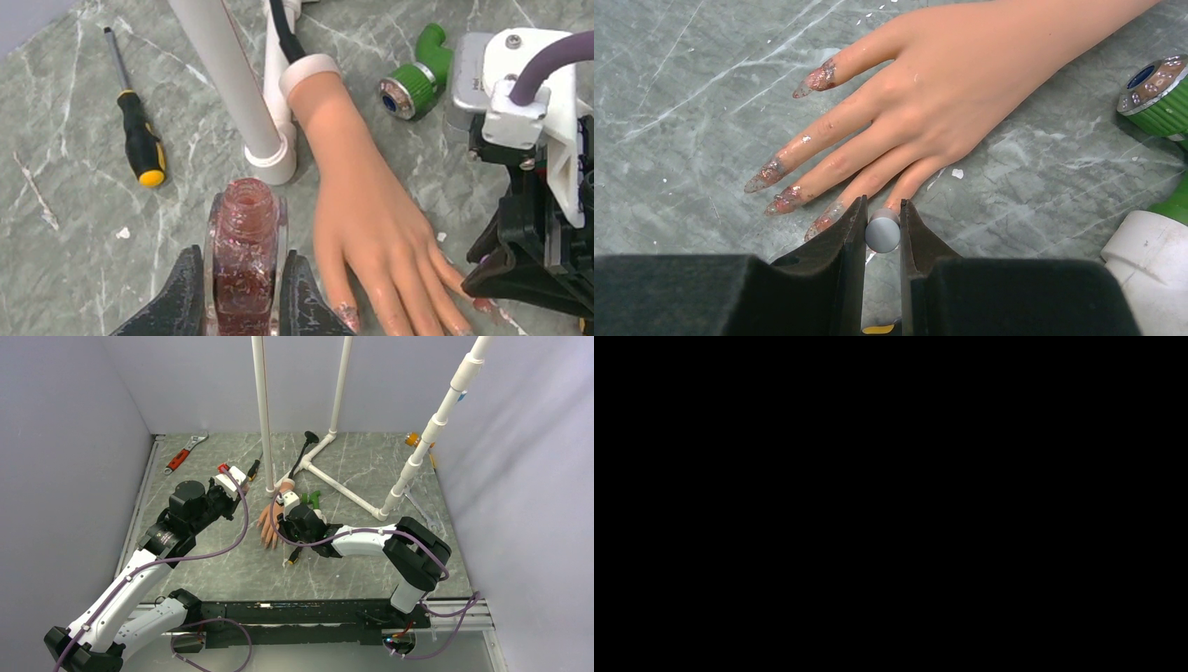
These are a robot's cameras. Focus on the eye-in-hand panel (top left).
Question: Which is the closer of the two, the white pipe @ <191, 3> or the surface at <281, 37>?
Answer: The white pipe @ <191, 3>, I think.

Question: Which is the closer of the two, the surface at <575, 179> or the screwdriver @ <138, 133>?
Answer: The surface at <575, 179>, I think.

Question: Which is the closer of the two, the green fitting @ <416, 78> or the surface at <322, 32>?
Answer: The green fitting @ <416, 78>, I think.

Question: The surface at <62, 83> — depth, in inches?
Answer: 21.9 in or so.

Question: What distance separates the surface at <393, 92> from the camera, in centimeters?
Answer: Roughly 43.8 cm.

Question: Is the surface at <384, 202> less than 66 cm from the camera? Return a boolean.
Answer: true

